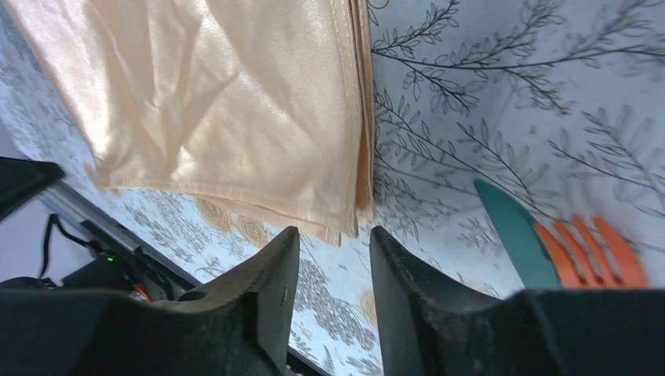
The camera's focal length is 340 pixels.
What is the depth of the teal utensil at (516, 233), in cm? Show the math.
Actual size ≈ 1.3 cm
Opposite edges: (501, 241), (533, 225)
Size in pixels = √((533 − 501)² + (241 − 225)²) = 36 px
Depth = focal length × actual size / size in pixels = 340 × 1.3 / 36 = 12.3 cm
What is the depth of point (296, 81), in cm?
14.4
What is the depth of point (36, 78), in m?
0.329
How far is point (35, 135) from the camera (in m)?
0.424
